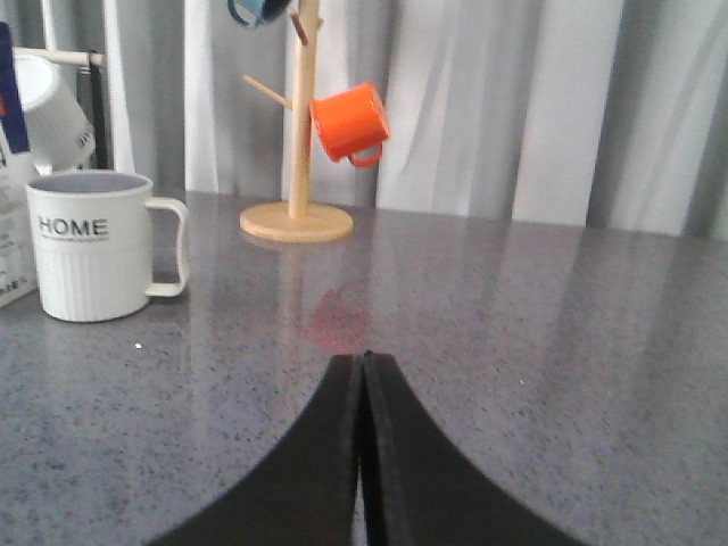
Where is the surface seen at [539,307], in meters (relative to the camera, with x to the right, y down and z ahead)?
(0.156, 0.042, 0.487)

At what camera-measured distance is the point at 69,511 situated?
24.7cm

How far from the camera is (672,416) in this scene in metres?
0.344

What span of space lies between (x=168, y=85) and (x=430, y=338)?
560 millimetres

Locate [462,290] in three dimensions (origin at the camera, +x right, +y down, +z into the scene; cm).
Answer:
(9.4, 2.8, 51.2)

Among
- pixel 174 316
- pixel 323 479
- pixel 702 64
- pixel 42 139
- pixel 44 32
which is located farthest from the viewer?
pixel 44 32

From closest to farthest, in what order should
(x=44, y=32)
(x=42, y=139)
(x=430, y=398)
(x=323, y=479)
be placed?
1. (x=323, y=479)
2. (x=430, y=398)
3. (x=42, y=139)
4. (x=44, y=32)

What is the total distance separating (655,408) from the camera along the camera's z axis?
35.1cm

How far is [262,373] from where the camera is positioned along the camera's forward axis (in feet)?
1.181

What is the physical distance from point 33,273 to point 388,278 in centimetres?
29.6

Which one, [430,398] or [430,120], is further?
[430,120]

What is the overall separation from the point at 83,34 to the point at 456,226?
55.8cm

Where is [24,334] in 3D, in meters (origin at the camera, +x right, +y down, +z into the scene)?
(-0.229, 0.051, 0.385)

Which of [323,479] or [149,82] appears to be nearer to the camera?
[323,479]

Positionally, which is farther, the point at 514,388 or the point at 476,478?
the point at 514,388

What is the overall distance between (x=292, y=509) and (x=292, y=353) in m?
0.328

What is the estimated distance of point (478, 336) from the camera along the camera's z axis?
0.428 m

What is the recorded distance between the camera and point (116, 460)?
279mm

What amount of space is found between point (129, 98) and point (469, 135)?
0.455 metres

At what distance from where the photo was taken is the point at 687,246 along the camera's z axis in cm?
69.3

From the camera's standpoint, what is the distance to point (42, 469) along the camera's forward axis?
0.887 ft

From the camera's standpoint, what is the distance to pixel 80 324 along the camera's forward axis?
0.405 m

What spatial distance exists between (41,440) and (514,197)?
2.038ft
